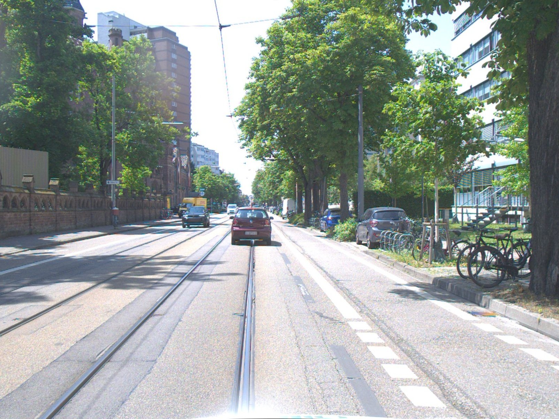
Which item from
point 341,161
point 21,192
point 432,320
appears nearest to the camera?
point 432,320

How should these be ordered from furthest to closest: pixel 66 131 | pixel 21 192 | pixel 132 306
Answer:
pixel 66 131 → pixel 21 192 → pixel 132 306

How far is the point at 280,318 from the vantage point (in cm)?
795

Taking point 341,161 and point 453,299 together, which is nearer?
point 453,299

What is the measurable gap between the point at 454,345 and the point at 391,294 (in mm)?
3761

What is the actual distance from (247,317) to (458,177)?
33510 mm

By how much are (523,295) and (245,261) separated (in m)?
8.29

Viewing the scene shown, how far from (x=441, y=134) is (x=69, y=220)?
2522cm

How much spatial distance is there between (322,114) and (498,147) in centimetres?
1892

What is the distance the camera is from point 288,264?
1493 cm

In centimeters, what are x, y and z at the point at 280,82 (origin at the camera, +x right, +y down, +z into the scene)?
(2, -641, 2973)

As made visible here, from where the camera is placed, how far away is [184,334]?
6.82 metres

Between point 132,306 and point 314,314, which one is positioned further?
point 132,306

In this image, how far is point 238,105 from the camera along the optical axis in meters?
47.2

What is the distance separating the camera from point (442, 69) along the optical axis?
1486 cm

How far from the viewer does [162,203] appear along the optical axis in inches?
2687

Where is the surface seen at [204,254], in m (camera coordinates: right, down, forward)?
(-2.43, 1.38, 18.23)

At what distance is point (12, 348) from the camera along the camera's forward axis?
621cm

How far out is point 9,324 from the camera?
25.0 feet

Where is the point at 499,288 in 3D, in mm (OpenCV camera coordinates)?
(3918, 1345, 10119)

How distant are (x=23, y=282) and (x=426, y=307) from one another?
8318 millimetres

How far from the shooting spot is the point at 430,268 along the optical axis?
13.6 metres
